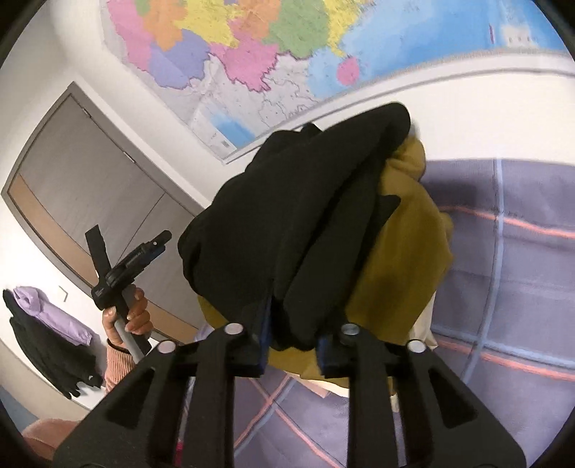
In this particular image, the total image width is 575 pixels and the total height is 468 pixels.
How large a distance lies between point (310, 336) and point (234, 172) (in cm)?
64.3

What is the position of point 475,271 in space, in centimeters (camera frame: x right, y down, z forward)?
(17.8, 3.5, 15.2)

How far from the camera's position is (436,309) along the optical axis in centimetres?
16.5

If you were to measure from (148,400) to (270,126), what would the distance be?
401 mm

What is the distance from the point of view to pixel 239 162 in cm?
57.1

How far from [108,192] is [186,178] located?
0.50 metres

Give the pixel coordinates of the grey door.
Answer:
(90, 187)

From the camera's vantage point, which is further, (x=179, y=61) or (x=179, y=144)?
(x=179, y=144)

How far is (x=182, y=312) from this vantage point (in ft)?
4.07

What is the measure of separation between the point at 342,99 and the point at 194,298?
53.92 inches

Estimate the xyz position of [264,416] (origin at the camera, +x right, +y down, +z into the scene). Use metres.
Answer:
(-0.028, 0.215, 0.197)

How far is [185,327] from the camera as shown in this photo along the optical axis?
1251 mm

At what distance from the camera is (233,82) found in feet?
0.98

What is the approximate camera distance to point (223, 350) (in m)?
0.06

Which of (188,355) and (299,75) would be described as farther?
(299,75)

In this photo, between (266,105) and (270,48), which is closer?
(270,48)

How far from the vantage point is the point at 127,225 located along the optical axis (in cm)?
102.5

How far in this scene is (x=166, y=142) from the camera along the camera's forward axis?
761 millimetres
